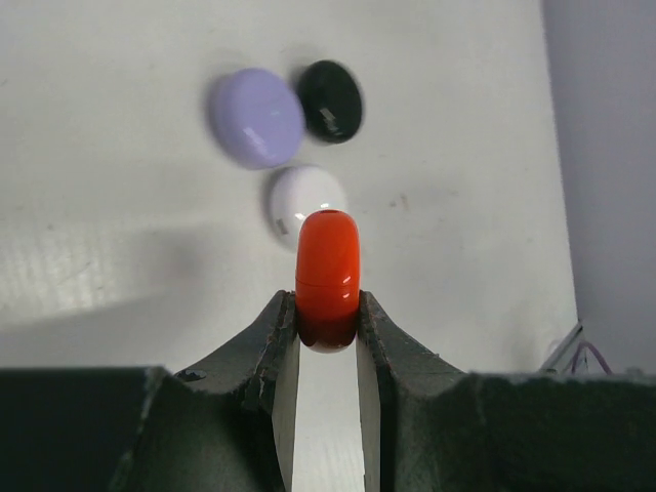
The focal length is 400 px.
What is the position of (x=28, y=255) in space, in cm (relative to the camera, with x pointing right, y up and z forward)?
(-10.5, -0.2, 13.9)

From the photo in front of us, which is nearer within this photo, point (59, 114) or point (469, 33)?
point (59, 114)

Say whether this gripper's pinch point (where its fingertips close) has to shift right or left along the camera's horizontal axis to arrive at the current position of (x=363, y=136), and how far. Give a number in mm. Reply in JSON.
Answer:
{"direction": "right", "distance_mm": 24}

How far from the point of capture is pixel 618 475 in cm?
2.9

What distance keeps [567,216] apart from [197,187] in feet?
2.307

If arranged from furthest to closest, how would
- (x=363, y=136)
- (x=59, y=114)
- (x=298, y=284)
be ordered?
(x=363, y=136), (x=59, y=114), (x=298, y=284)

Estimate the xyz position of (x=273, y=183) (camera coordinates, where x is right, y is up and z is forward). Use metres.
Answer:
(-0.030, 0.036, 0.220)

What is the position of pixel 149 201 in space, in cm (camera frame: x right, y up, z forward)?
(-7.7, 2.1, 17.1)

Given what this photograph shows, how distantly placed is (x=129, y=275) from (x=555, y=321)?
59.4cm

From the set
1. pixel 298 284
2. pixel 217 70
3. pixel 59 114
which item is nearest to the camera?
pixel 298 284

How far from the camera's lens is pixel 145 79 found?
173mm

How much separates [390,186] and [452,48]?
19.7 centimetres

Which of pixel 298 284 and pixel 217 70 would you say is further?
pixel 217 70

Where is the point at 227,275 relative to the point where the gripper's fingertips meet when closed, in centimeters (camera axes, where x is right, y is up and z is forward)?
(-5.0, 0.6, 4.7)

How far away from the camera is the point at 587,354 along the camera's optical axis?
0.713 metres

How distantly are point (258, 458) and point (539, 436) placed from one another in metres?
0.049

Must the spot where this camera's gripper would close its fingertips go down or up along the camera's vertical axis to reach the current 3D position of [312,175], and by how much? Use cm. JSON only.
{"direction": "up", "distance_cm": 5.9}

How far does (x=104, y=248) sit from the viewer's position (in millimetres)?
157

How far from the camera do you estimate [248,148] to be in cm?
19.3

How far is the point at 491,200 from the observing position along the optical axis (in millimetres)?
442

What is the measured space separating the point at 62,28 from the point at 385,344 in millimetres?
167

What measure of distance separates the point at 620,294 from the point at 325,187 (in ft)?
2.209

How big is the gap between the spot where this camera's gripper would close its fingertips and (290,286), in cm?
7.8

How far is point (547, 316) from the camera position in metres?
0.559

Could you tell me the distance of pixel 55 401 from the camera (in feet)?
0.108

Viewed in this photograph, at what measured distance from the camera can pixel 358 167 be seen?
27.6 centimetres

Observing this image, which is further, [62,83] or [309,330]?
[62,83]
